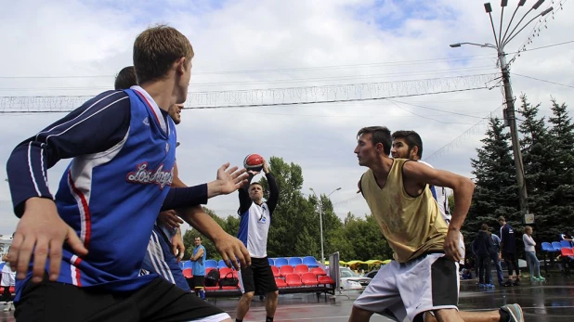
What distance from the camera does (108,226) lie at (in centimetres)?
212

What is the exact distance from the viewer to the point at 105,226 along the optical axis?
83.2 inches

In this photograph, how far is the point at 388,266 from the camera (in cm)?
462

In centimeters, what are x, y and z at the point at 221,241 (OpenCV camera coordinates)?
(-34, 42, 287)

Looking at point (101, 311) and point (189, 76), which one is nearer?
point (101, 311)

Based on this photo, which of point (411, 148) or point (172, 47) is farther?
point (411, 148)

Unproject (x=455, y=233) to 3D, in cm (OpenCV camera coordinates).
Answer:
(124, 53, 405)

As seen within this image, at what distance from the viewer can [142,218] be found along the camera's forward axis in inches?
90.4

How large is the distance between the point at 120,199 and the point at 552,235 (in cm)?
3160

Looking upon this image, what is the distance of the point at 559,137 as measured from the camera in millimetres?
33906

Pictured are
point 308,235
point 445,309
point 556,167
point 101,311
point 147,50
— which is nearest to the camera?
point 101,311

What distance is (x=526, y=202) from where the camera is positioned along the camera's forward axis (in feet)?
64.5

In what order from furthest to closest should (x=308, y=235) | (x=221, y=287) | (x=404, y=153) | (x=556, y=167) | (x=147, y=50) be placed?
(x=308, y=235), (x=556, y=167), (x=221, y=287), (x=404, y=153), (x=147, y=50)

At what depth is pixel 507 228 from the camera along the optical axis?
15891mm

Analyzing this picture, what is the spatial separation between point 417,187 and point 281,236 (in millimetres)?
57357

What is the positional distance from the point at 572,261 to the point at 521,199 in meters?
3.70

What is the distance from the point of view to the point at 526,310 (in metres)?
8.34

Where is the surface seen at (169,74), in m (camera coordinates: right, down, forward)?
(-0.56, -0.41, 2.63)

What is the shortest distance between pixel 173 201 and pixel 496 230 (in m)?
29.9

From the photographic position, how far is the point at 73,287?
6.70 feet

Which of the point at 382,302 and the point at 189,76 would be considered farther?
the point at 382,302

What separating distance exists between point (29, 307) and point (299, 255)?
57850 mm

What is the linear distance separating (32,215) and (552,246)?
75.1 feet
